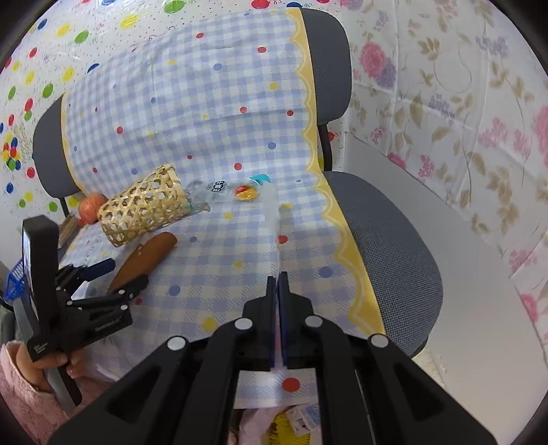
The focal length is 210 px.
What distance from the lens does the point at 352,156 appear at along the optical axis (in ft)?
2.199

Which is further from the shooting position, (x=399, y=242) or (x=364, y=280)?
(x=399, y=242)

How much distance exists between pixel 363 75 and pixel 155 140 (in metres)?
0.567

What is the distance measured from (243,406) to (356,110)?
0.737 meters

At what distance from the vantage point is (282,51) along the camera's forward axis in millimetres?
270

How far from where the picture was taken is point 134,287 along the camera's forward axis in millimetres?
187

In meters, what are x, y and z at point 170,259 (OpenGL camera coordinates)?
(-0.135, -0.036, -0.252)

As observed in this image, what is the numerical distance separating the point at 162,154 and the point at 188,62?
0.617 feet

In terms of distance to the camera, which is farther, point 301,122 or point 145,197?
point 301,122

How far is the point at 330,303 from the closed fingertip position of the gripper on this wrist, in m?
0.088

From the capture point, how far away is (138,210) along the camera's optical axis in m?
0.241

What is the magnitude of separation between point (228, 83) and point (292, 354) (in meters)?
0.390

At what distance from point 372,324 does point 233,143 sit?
362 millimetres

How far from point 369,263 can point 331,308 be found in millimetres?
69

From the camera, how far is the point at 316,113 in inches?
13.26

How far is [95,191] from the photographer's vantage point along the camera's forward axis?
14.77 inches

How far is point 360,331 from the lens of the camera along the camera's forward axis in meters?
0.164

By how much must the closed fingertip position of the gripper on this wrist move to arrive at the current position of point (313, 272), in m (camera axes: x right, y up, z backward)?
(0.042, -0.007, -0.091)

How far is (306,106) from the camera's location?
328mm

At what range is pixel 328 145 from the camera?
0.388 metres

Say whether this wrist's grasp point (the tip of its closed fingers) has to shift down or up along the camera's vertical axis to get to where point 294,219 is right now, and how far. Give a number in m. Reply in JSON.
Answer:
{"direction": "up", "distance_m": 0.053}

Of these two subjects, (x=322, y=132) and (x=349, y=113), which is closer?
(x=322, y=132)

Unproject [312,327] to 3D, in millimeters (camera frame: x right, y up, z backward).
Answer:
(15, -37, -75)

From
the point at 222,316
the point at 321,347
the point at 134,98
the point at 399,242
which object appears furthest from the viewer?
the point at 134,98

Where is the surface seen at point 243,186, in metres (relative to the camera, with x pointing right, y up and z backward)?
(-0.052, 0.079, -0.363)

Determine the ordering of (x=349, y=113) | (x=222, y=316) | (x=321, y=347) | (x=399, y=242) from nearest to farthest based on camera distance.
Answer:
(x=321, y=347) < (x=222, y=316) < (x=399, y=242) < (x=349, y=113)

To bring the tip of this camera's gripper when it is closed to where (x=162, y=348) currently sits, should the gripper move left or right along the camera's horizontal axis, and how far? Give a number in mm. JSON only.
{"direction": "left", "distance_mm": 41}
